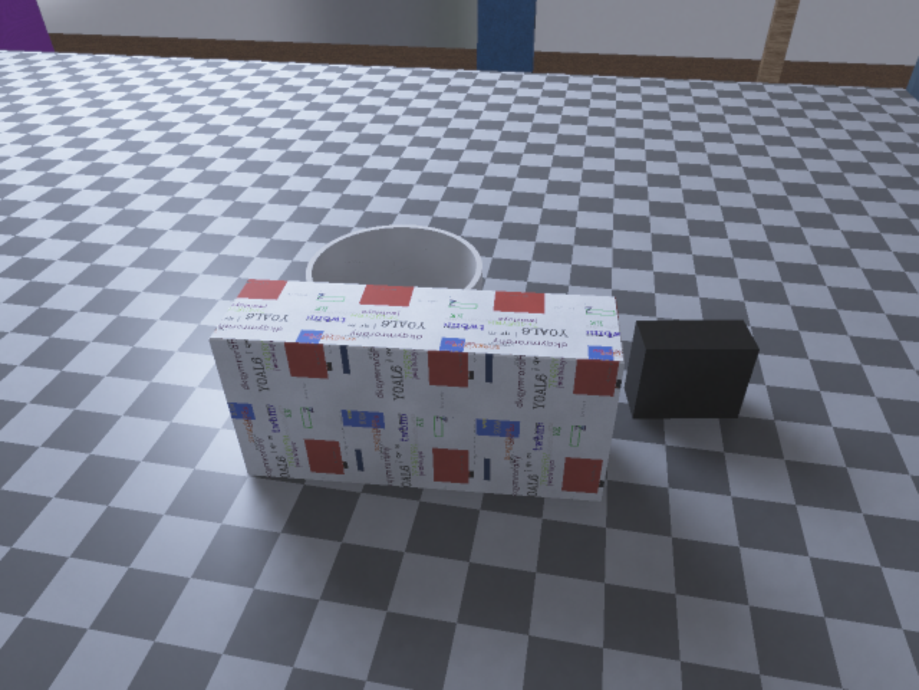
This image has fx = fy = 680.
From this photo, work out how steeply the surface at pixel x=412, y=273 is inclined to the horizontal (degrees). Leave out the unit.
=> 83
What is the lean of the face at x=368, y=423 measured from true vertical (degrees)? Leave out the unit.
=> 0
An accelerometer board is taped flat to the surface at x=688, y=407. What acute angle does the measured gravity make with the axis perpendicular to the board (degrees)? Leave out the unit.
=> 90
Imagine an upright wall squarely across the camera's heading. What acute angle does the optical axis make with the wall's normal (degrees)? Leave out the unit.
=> 37
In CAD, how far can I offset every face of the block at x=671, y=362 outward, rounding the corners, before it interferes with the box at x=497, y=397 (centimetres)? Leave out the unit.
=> 2.5
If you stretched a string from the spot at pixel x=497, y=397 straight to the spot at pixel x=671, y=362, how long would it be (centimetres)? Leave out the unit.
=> 11.8
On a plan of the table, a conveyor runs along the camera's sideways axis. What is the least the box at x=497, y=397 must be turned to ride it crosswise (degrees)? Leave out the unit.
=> 83
